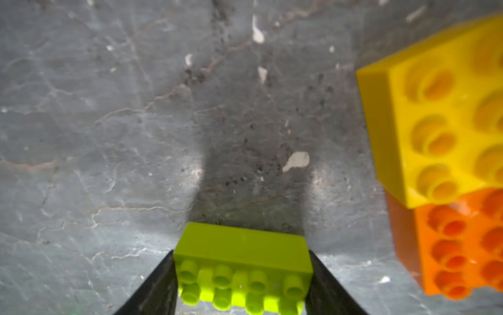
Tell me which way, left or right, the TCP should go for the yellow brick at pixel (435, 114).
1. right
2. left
1. right
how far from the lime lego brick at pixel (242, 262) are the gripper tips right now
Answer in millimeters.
17 millimeters
